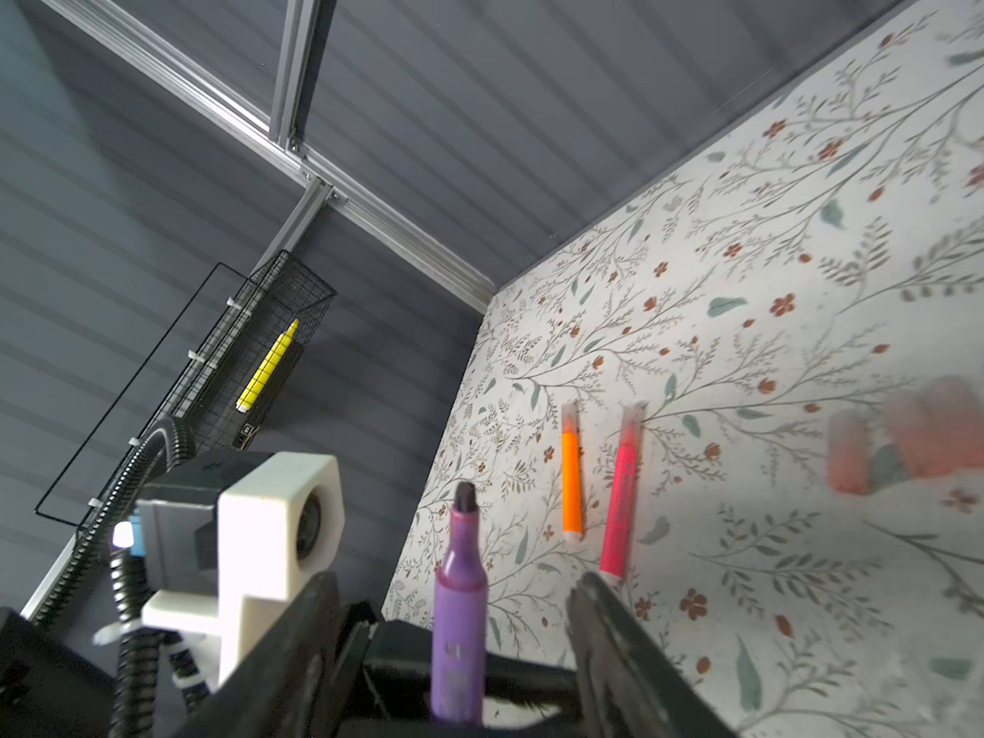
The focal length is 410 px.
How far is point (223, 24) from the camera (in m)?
0.59
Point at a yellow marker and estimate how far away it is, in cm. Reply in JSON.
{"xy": [282, 344], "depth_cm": 51.0}
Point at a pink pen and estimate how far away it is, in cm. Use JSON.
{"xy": [614, 551], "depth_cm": 30.2}
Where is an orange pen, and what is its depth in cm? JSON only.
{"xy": [573, 505], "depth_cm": 36.0}
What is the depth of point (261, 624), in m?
0.11
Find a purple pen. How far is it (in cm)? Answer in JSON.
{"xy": [462, 585], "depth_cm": 10.9}
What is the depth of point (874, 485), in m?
0.21
